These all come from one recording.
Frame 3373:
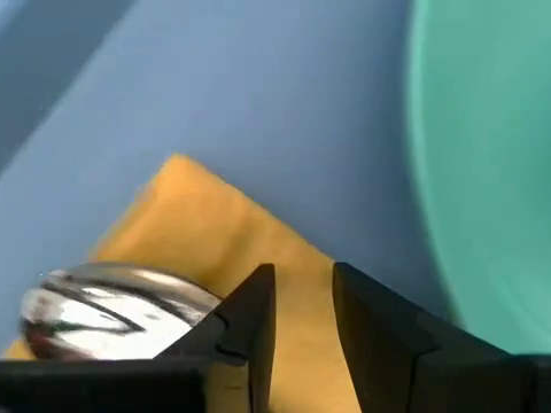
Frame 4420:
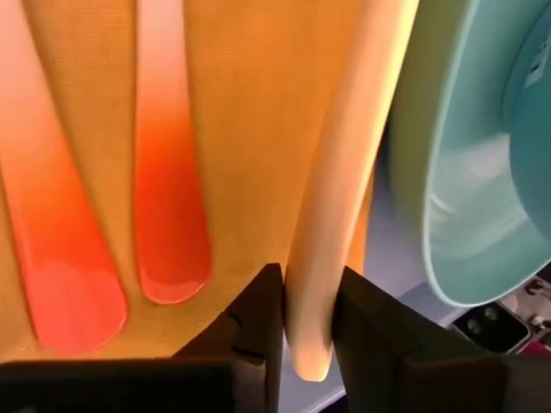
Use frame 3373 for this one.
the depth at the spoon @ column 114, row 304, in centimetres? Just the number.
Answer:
9.8
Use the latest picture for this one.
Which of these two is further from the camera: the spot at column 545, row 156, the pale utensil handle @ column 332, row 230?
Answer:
spot at column 545, row 156
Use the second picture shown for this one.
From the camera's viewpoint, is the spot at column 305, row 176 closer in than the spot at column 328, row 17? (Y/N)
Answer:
N
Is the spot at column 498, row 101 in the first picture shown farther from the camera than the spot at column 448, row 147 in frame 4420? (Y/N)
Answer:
N
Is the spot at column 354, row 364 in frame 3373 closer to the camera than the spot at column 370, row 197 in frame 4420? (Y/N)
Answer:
Y
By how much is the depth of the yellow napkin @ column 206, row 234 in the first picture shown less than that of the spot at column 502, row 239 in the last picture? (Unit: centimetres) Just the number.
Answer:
9.4
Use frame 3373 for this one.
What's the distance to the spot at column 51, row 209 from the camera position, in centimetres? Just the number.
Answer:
11.0
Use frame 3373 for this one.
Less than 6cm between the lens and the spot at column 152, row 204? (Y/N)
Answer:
N
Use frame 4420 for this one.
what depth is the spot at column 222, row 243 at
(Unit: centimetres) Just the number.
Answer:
10.9
